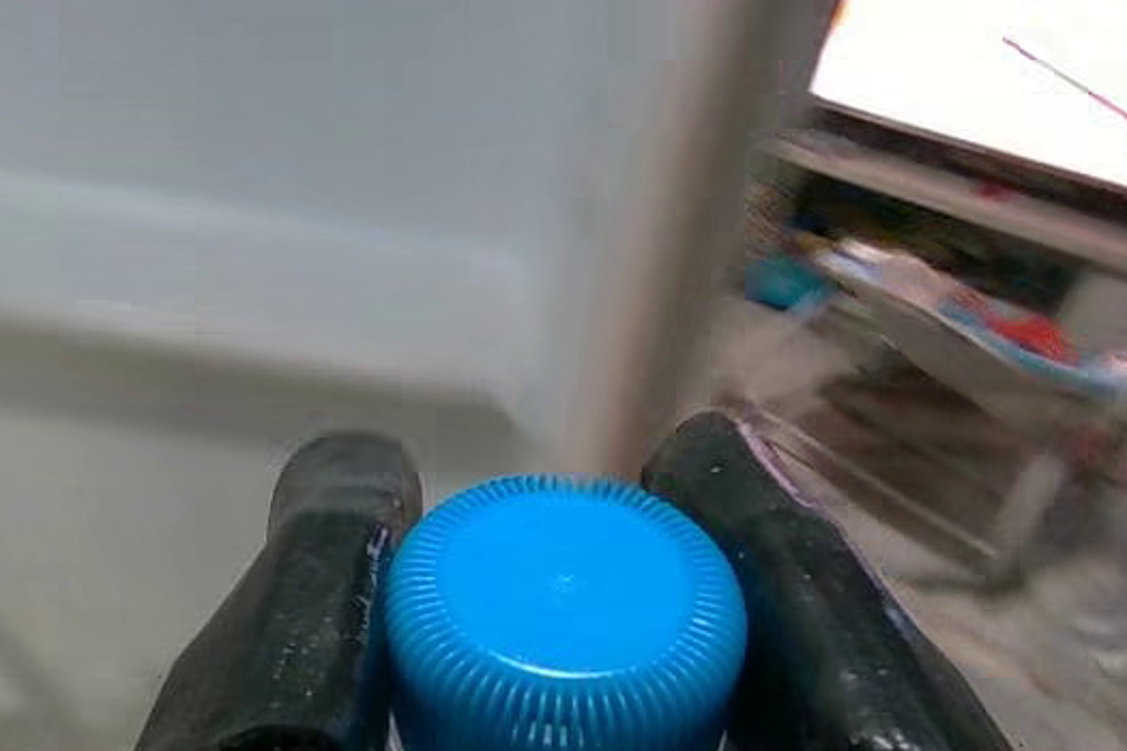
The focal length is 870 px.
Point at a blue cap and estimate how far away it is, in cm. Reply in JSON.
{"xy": [567, 621], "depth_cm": 6.7}
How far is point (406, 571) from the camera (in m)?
0.072
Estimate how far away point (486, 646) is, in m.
0.065
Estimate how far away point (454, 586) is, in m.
0.070
